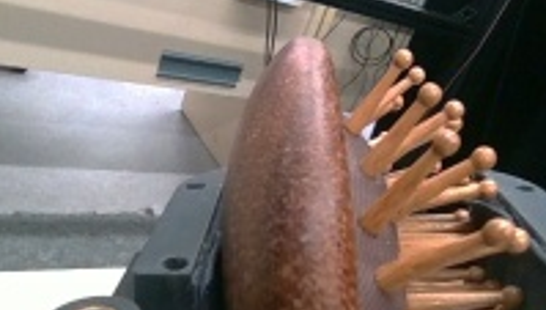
- I'd like the distance from the camera to point (495, 100). Spell it out.
- One hundred thirty-six centimetres
- the depth at point (6, 171)? Spell it out.
- One hundred fifty centimetres
- Seen from the camera, which is farther off, point (193, 204) or point (426, 4)?
- Point (426, 4)
- Depth reading at point (119, 133)? Spell it out.
- One hundred eighty-four centimetres
- Is point (149, 204) farther from the camera than point (176, 28), or is it the other way around?
- Point (149, 204)
